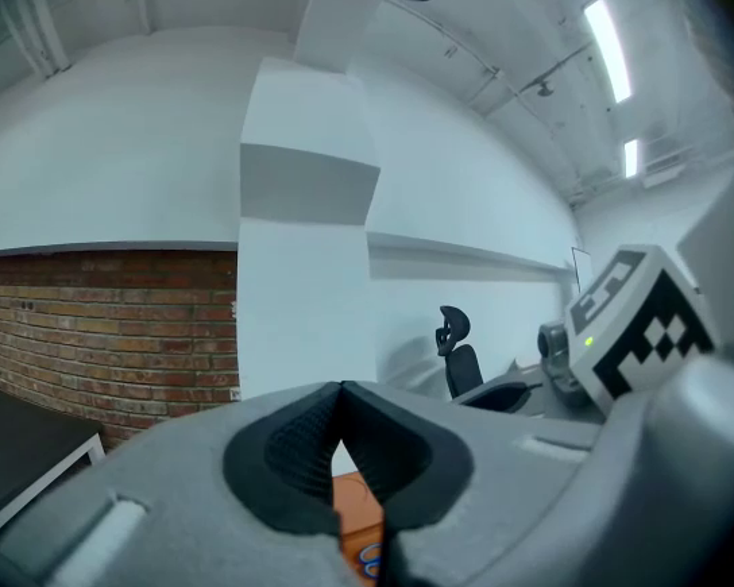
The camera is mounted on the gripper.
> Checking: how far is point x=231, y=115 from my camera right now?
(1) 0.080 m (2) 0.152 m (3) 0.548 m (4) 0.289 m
(3)
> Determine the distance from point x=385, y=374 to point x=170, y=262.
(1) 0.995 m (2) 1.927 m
(1)
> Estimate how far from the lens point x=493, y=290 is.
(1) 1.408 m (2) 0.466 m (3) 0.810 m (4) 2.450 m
(1)
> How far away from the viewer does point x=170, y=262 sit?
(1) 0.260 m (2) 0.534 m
(2)
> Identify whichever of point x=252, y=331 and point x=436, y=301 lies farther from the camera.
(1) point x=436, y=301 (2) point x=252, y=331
(1)
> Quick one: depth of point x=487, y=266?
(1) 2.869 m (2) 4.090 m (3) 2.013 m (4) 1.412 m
(4)
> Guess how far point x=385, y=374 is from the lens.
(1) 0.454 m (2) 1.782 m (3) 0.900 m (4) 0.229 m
(3)
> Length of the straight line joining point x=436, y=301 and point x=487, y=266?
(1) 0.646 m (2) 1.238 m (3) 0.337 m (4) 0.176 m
(1)
